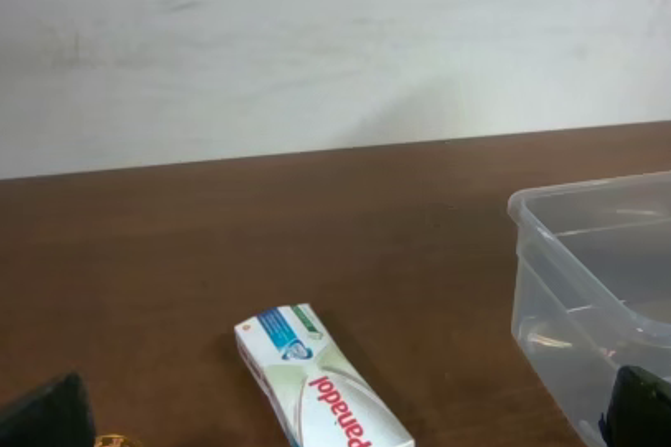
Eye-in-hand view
<question>Seen from the wrist camera, is moving the container at [652, 248] toward the white box at [350, 439] a move to the right or to the left?</question>
<answer>left</answer>
<question>Which vertical direction in the image takes the gripper toward the white box at [350, 439], down or up?</question>
<answer>down</answer>
<question>For reaching the white box at [350, 439], does the container at [652, 248] go up or down in the picture?</question>
<answer>down</answer>
